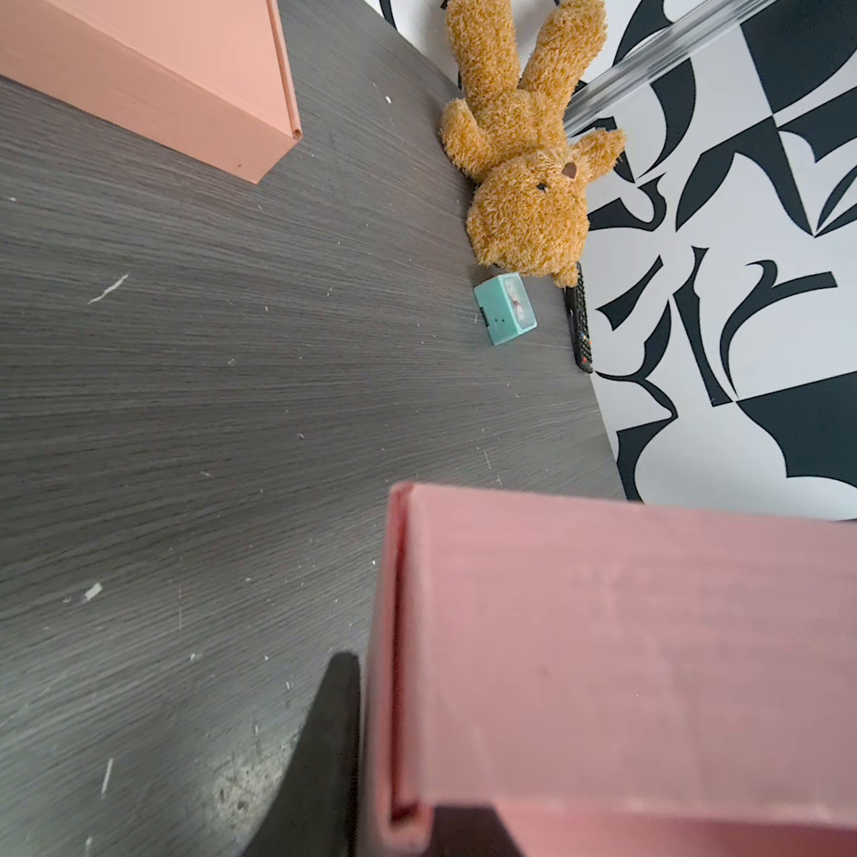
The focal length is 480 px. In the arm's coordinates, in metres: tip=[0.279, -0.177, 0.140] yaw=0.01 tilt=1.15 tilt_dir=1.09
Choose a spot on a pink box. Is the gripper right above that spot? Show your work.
Pink box: pixel (675, 683)
Where the gripper would land: (373, 685)
Offset right in the image ≈ -0.007 m (measured parallel to the ground, though from here the point appears right of the landing spot)
Offset up in the image ≈ 0.001 m
Image right, in the arm's axes = (cos(yaw), sin(yaw)) = (cos(0.01), sin(0.01)) = (1.000, 0.010)
Image up, in the arm's axes = (-sin(yaw), cos(yaw)) = (-0.010, 1.000)
Move = offset right · image right + offset up · image up = -0.007 · (1.000, 0.010) + 0.001 · (-0.010, 1.000) = (-0.007, 0.001) m
New position = tip + move = (0.279, -0.177) + (-0.007, 0.001) = (0.272, -0.176) m
Distance to move = √((-0.007)² + 0.001²) = 0.007 m
Lined up (within 0.02 m)? 0.007 < 0.02, so yes
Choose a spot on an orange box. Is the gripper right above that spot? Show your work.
Orange box: pixel (181, 69)
Where the gripper would land: (373, 685)
Offset right in the image ≈ -0.043 m
Offset up in the image ≈ 0.228 m
Image right, in the arm's axes = (cos(yaw), sin(yaw)) = (cos(0.01), sin(0.01)) = (1.000, 0.010)
Image up, in the arm's axes = (-sin(yaw), cos(yaw)) = (-0.010, 1.000)
Move = offset right · image right + offset up · image up = -0.043 · (1.000, 0.010) + 0.228 · (-0.010, 1.000) = (-0.045, 0.228) m
New position = tip + move = (0.279, -0.177) + (-0.045, 0.228) = (0.234, 0.051) m
Distance to move = √((-0.045)² + 0.228²) = 0.232 m
Lined up (within 0.02 m)? 0.232 ≥ 0.02, so no
